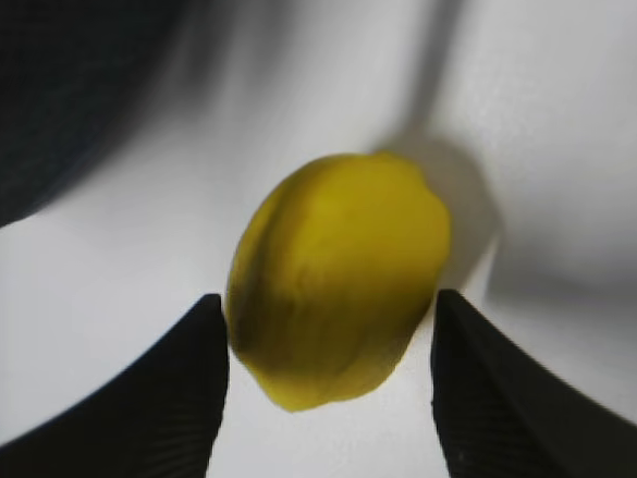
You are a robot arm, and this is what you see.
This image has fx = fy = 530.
<question>Which of the surface at 502,259 and the lemon at pixel 340,276 is the camera farther from? Reply in plain English.</question>
<answer>I think the surface at 502,259.</answer>
<question>Next, the distance between the surface at 502,259 and the lemon at pixel 340,276. Reply in plain English.</question>
<answer>Straight line: 53 mm.</answer>
<question>i need the depth for the surface at 160,424
Reply in plain English.</question>
<answer>Maybe 77 mm.</answer>
<question>Which is closer: the surface at 365,273, the surface at 476,196? Reply in plain English.</question>
<answer>The surface at 365,273 is nearer the lens.</answer>
